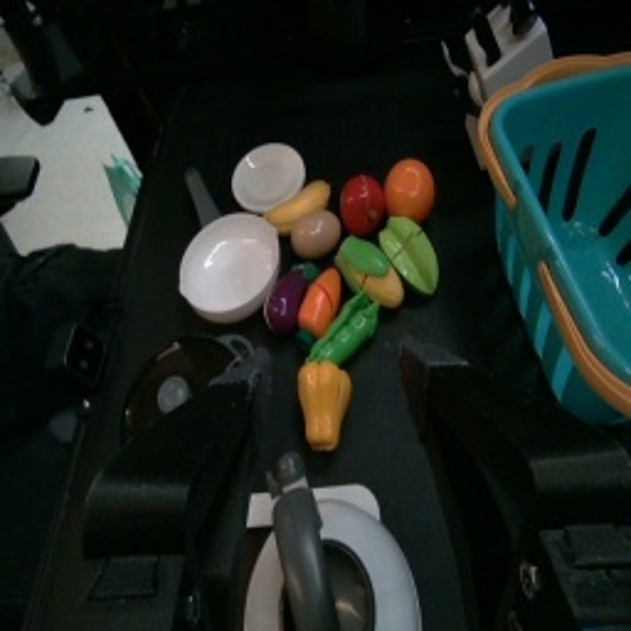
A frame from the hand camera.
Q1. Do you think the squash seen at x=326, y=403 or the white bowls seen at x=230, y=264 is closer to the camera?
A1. The squash, I think.

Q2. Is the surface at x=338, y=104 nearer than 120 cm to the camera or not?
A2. Yes

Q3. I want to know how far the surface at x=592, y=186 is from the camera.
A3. Roughly 39.9 cm from the viewpoint.

